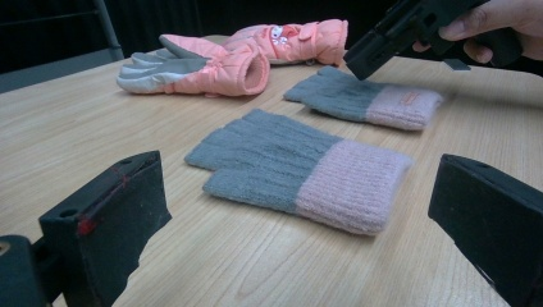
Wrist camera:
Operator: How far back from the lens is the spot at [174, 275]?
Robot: It's 14.5 centimeters away.
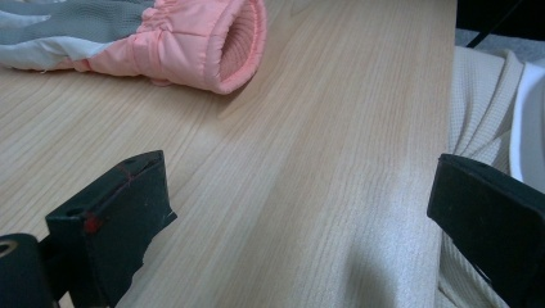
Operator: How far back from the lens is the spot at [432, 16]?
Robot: It's 23.0 centimeters away.
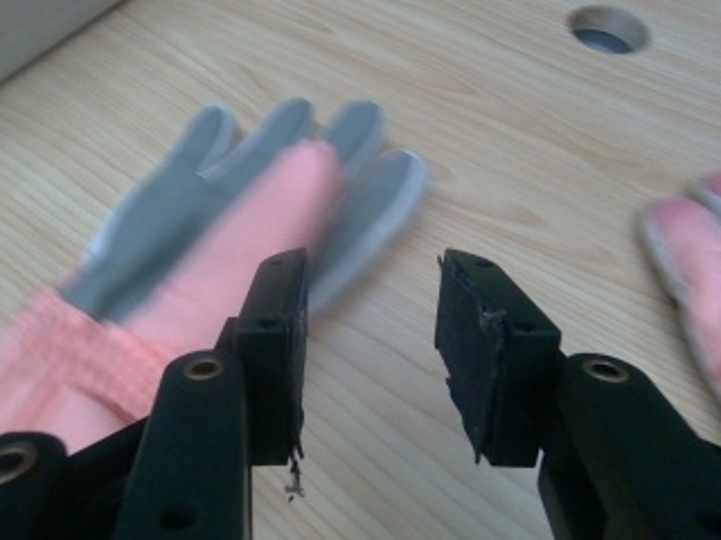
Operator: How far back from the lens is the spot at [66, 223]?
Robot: It's 22.5 centimeters away.
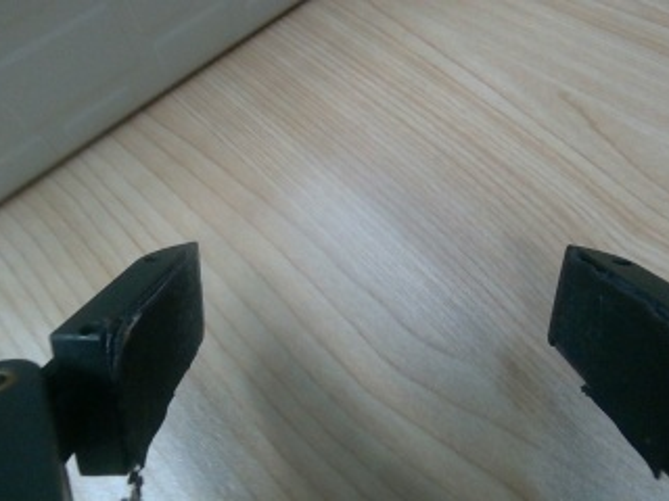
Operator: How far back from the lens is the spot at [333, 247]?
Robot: It's 13.1 centimeters away.
